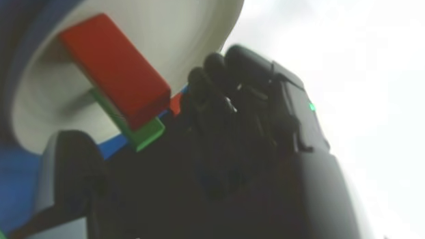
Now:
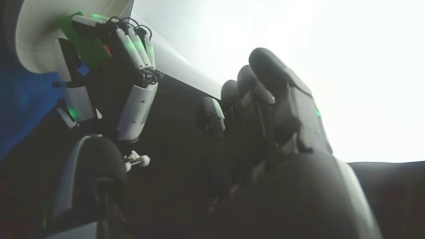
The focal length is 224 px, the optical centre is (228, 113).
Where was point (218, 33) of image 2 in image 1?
[318, 99]
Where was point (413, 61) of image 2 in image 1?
out of view
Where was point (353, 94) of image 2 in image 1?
out of view
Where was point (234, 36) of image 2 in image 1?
[341, 107]
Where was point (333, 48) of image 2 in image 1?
out of view
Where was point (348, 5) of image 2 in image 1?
out of view
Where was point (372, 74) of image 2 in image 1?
out of view
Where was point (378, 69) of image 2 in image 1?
out of view
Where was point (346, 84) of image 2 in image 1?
out of view
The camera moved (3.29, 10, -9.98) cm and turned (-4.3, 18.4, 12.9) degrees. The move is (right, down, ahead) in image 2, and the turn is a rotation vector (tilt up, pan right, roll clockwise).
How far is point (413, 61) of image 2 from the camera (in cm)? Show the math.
Same point in image 1: out of view, so can't triangulate
Depth by eye ≈ 42.4 cm
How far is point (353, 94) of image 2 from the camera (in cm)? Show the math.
Same point in image 1: out of view, so can't triangulate
Depth by eye ≈ 51.4 cm
